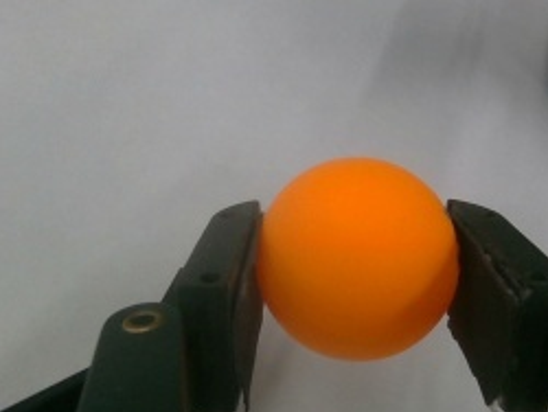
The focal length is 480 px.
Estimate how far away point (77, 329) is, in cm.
12.9
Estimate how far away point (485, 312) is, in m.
0.070
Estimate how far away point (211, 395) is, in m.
0.070
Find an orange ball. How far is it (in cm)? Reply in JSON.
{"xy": [356, 266], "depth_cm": 7.1}
